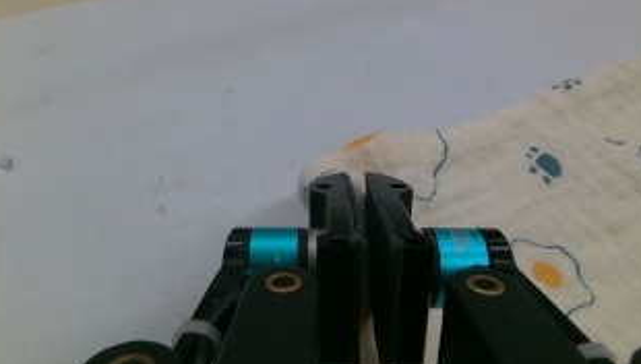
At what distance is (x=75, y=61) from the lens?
0.628ft

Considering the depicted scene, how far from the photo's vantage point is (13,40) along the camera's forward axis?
0.196 m

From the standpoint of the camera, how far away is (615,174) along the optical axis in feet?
0.581

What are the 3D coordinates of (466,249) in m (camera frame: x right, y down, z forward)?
(0.026, 0.012, 0.081)

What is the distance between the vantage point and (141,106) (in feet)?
0.581

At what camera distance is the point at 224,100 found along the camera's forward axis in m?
0.183

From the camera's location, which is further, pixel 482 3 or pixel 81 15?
pixel 482 3

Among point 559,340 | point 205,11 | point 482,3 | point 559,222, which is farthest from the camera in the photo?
point 482,3

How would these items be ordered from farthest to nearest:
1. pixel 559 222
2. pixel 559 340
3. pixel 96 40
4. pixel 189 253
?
pixel 96 40 → pixel 559 222 → pixel 189 253 → pixel 559 340

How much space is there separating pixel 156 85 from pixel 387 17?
0.398ft

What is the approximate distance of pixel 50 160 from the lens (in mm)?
157

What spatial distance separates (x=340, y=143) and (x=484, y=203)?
0.057m

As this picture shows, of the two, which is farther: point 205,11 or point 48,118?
point 205,11

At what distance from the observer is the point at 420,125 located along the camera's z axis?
7.26 inches

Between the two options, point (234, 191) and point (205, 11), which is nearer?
point (234, 191)

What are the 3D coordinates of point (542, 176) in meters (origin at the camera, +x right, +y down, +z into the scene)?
(0.085, -0.002, 0.173)

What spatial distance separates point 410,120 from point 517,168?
45 mm

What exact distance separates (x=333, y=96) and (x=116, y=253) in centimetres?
10.5

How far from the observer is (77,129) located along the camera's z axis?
0.167 meters

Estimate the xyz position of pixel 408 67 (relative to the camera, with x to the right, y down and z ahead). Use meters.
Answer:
(0.040, -0.053, 0.208)

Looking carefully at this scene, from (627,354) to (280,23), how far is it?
191 mm

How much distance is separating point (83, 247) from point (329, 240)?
0.094m

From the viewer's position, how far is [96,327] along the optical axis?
122 mm
